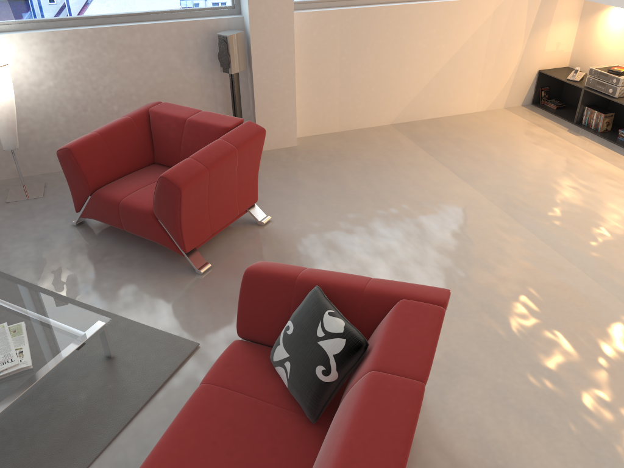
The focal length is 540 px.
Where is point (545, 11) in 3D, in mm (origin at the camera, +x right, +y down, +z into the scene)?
(2474, -2364, 5737)

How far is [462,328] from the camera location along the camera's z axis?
10.2 feet

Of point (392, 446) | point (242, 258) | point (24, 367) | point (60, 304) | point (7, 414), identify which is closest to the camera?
point (392, 446)

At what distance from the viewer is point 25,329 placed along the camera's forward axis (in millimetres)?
2660

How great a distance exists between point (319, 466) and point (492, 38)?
206 inches

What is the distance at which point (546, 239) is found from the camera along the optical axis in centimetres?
388

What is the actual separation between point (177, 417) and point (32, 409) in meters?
0.98

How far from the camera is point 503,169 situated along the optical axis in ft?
15.9

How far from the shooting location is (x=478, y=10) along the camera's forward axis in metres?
5.47

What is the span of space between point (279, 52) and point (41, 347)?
10.7ft

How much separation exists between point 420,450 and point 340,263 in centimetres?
147

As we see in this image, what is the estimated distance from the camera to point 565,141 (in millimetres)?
5371

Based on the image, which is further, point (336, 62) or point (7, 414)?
point (336, 62)

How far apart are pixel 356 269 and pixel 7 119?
292 cm

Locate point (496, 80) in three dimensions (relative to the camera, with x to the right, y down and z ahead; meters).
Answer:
(2.04, -1.70, 5.98)

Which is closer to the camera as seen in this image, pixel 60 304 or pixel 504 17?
pixel 60 304

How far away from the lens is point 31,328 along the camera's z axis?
8.87ft

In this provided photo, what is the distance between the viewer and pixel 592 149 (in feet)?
17.1

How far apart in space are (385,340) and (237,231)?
7.29 ft

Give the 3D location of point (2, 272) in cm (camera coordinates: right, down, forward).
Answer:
(-206, 25, 360)

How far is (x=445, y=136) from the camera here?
5.52 metres

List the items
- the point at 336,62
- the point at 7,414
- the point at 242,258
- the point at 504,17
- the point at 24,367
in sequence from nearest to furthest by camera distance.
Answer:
the point at 24,367 → the point at 7,414 → the point at 242,258 → the point at 336,62 → the point at 504,17

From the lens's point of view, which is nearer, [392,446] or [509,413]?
[392,446]
